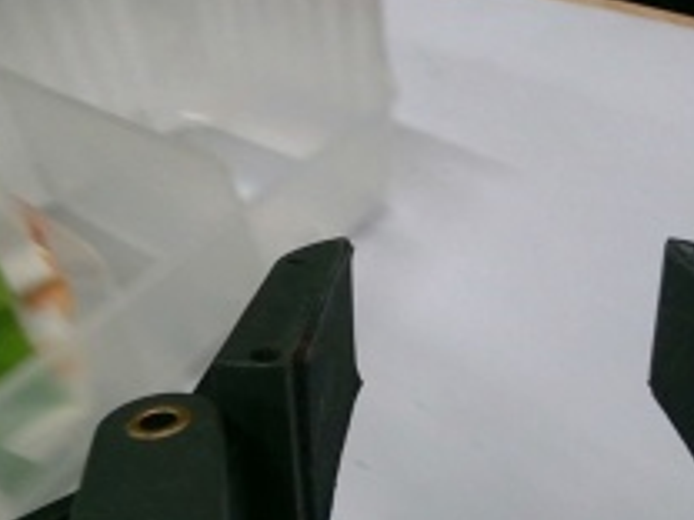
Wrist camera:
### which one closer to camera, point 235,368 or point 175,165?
point 235,368

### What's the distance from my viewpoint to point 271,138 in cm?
33.8

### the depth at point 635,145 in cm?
31.7

